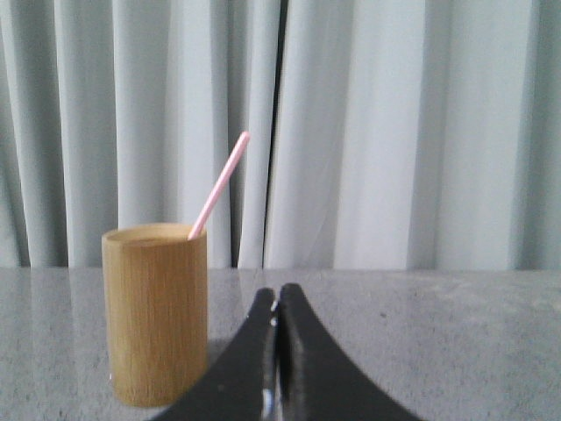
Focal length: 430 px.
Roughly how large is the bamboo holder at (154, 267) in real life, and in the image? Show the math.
Actual size ≈ 15.0 cm
Edge pixels: (153, 224), (161, 404)
Apparent size = √((161 − 153)² + (404 − 224)²) = 180 px
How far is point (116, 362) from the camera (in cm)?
34.2
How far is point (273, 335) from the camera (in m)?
0.09
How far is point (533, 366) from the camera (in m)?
0.40
